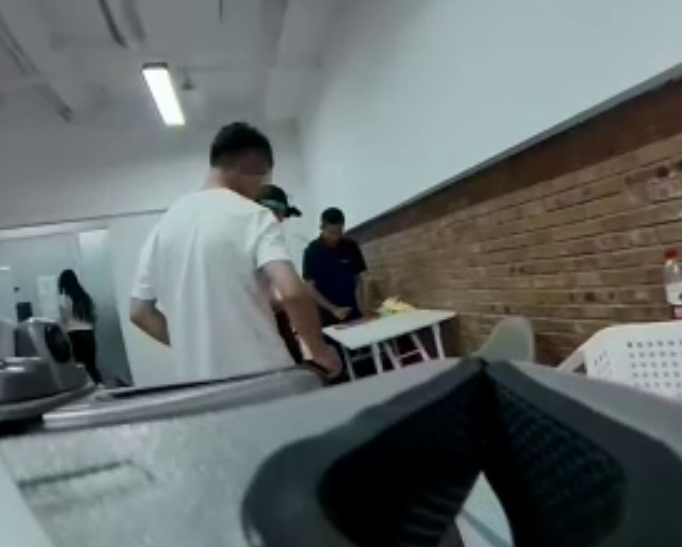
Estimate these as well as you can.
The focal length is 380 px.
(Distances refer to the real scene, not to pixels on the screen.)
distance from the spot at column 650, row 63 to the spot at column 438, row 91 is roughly 3 feet
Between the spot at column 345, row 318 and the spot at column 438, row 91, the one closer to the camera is the spot at column 438, row 91.
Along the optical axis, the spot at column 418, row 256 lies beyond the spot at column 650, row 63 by 6 feet.
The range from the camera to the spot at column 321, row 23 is 9 feet.
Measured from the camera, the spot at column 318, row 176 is 13 feet away.
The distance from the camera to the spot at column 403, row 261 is 9 feet.
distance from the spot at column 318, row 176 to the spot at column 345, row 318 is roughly 6 feet
